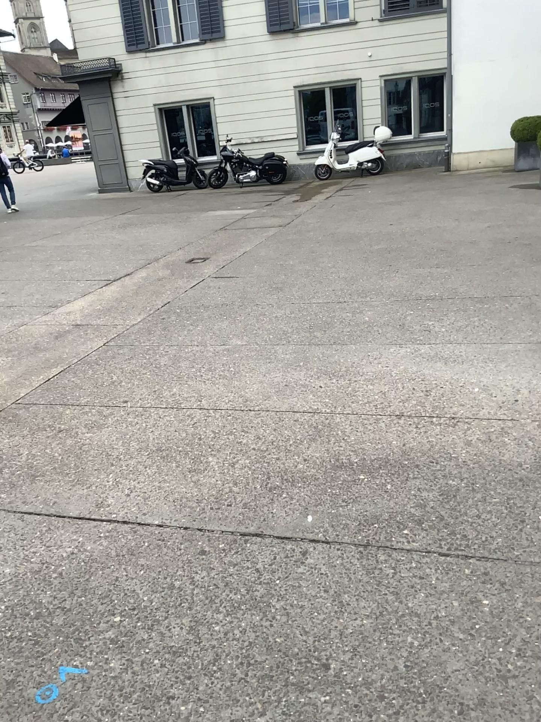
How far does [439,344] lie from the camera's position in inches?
165

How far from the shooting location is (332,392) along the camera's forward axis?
12.0 ft

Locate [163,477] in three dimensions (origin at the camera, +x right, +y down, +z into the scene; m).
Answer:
(-0.52, 0.61, 2.97)

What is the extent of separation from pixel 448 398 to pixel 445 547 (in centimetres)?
129

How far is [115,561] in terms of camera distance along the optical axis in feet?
7.93

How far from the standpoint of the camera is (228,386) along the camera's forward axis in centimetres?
391

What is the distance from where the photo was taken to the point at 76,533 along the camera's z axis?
262 cm

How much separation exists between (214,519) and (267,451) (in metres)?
0.57

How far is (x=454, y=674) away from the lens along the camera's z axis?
5.74 feet

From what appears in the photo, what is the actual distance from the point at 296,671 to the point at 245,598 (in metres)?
0.37

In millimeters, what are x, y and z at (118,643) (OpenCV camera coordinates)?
(-510, 978, 2025)

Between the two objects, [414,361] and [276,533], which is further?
[414,361]

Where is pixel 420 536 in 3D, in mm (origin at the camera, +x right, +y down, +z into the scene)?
(585, 709, 2328)

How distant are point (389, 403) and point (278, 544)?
1.31 metres

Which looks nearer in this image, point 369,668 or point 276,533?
point 369,668

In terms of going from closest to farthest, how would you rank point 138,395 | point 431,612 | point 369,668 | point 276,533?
1. point 369,668
2. point 431,612
3. point 276,533
4. point 138,395

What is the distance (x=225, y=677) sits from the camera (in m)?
1.84

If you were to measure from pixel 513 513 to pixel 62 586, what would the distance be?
1788mm

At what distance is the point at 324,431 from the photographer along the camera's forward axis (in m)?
3.20

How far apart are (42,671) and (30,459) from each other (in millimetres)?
1544

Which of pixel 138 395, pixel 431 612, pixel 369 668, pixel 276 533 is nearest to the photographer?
pixel 369 668

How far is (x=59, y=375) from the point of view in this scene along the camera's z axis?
4465mm

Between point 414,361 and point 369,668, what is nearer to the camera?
point 369,668
